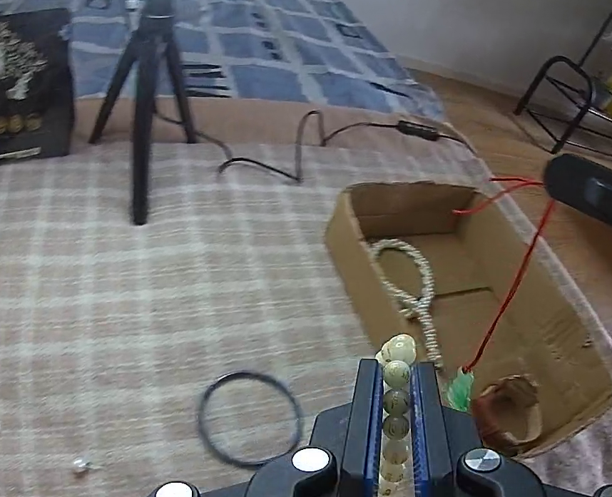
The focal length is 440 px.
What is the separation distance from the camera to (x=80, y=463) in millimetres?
222

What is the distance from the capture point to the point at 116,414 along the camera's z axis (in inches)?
9.94

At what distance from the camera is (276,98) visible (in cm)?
61.2

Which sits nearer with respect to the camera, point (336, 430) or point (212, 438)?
point (336, 430)

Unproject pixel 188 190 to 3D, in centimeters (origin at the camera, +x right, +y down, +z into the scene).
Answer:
(-11.4, -5.6, 41.2)

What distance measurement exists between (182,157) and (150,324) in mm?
201

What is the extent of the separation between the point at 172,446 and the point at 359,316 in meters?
0.183

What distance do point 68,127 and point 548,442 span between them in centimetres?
51.1

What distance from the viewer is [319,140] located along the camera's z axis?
0.534m

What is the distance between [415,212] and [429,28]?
5.171ft

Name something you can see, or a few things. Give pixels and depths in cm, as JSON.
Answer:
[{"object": "blanket", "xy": [36, 312], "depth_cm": 28.2}]

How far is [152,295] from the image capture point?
0.323 metres

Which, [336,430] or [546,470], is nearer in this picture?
[336,430]

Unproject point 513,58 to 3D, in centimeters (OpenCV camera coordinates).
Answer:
(97.1, -95.3, 183.7)

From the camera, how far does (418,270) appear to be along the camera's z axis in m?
0.405

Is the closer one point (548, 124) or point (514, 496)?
point (514, 496)

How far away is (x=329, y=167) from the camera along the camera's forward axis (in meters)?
0.498

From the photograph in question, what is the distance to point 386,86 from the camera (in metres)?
0.757
